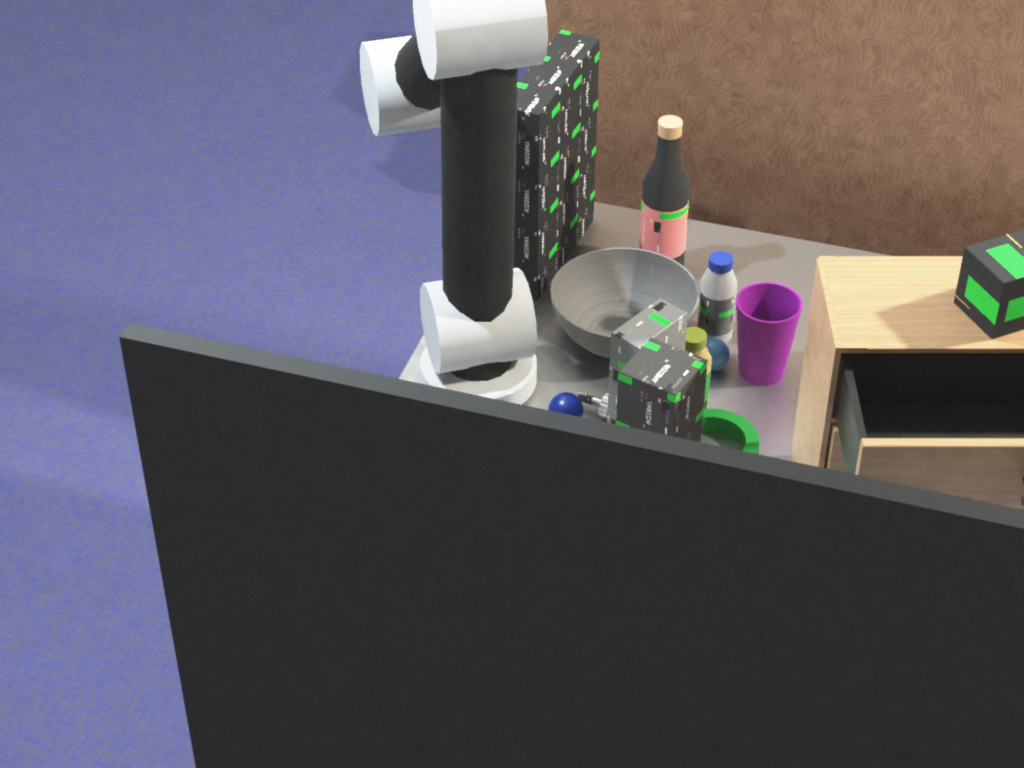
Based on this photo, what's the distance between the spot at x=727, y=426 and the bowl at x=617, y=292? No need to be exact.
Around 0.3 meters.
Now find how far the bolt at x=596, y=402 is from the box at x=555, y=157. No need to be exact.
0.3 meters or so.
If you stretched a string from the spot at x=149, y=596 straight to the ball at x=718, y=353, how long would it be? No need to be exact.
I get 1.3 meters.
